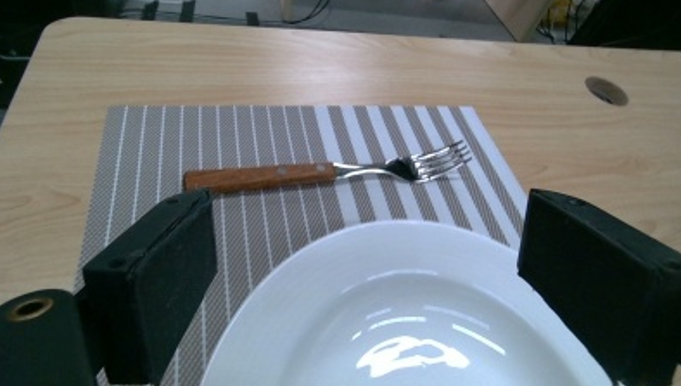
**What's the range from the camera to the spot at pixel (220, 7)? Report lengths in millimetres. Reply in plain English.**
The spot at pixel (220, 7) appears at a camera distance of 1581 millimetres.

**Where along the depth axis is the wooden-handled fork seen at (324, 173), counting from the camera? Report lengths in millimetres. Reply in plain English.**
From the viewpoint of this photo, the wooden-handled fork seen at (324, 173) is 254 millimetres away.

**From this vantage point, how far off is the grey striped placemat seen at (229, 135)? Report lengths in millimetres. Reply in plain English.**
The grey striped placemat seen at (229, 135) appears at a camera distance of 271 millimetres.

**What is the distance between the camera and the white plate seen at (401, 326)? Report lengths in millimetres. Reply in plain English.**
Judging by eye, the white plate seen at (401, 326) is 203 millimetres from the camera.

**Let me know the depth of the spot at pixel (253, 203). Report lengths in millimetres. Reply in plain English.**
From the lens, the spot at pixel (253, 203) is about 242 millimetres away.

